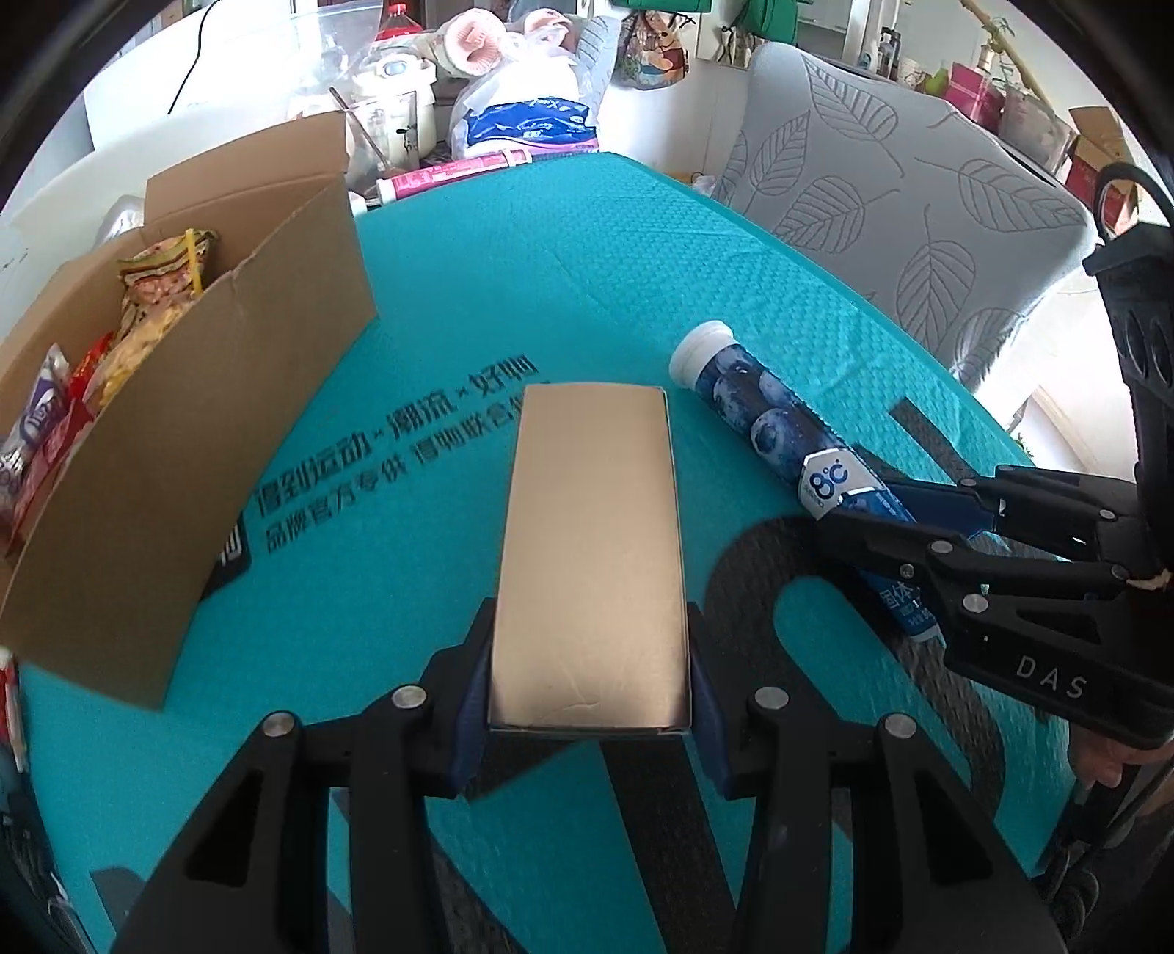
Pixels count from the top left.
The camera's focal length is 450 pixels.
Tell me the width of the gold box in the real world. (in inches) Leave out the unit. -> 1.7
